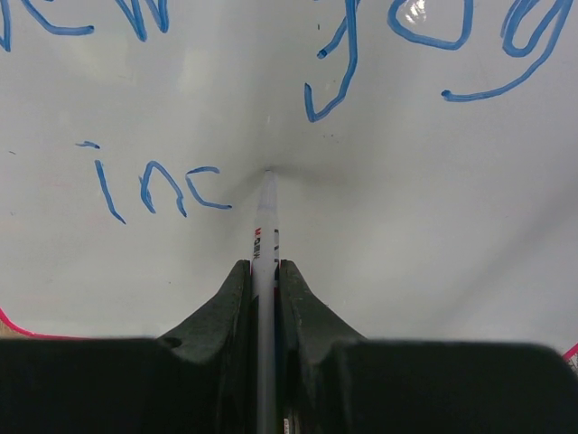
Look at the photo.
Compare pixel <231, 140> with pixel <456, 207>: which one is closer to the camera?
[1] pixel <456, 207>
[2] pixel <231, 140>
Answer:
2
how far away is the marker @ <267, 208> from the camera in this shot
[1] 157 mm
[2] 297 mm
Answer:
1
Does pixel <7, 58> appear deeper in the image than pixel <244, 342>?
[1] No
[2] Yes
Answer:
2
